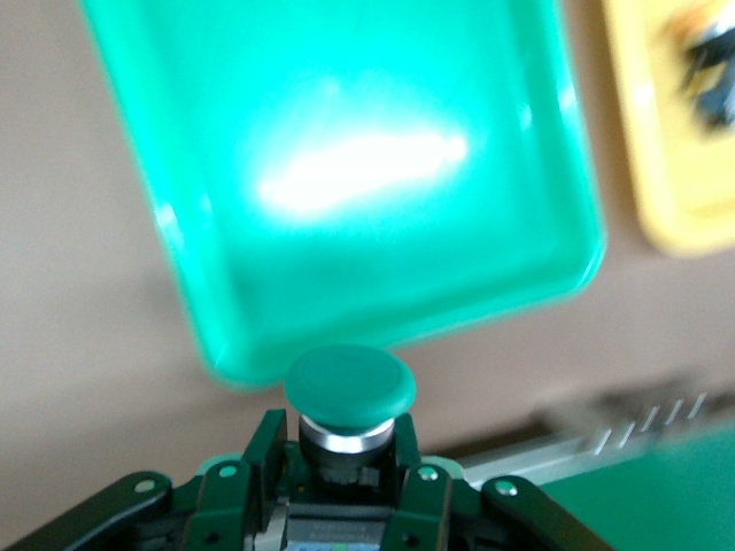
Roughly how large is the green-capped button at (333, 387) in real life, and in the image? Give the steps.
True span ≈ 3.9 cm
Edges: (285, 387), (415, 387)
Apparent span = 415 - 285 = 130 px
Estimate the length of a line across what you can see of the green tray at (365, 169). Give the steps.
True span ≈ 25.3 cm
Edges: (150, 199), (570, 75)
Apparent span = sqrt((570 - 150)^2 + (199 - 75)^2) = 438 px
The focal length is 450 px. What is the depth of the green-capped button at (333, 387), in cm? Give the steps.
Depth = focal length * true span / apparent span = 450 * 3.9 / 130 = 13.5 cm
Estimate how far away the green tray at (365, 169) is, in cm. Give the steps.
Depth = focal length * true span / apparent span = 450 * 25.3 / 438 = 26.0 cm
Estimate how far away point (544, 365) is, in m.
0.305
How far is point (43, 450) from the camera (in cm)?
28.6
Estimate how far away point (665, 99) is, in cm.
28.6
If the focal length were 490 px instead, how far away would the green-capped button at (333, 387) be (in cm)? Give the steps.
Depth = focal length * true span / apparent span = 490 * 3.9 / 130 = 14.7 cm
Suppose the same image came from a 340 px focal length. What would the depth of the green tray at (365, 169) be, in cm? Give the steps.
Depth = focal length * true span / apparent span = 340 * 25.3 / 438 = 19.6 cm
